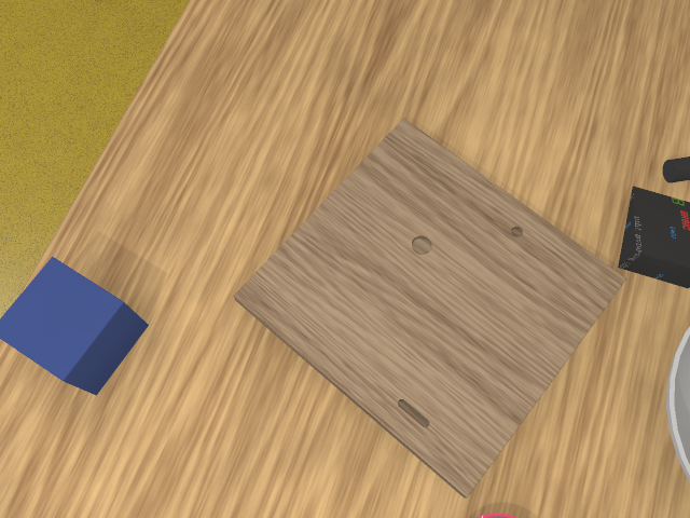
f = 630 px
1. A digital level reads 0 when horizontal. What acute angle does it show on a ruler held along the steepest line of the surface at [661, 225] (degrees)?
About 24°.
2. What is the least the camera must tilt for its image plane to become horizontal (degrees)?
About 21°.
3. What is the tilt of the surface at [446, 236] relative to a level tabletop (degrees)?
About 0°.
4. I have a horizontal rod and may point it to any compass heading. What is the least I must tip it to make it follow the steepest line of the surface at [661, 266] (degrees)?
About 89°.
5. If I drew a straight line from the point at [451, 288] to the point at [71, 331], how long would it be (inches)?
About 10 in.
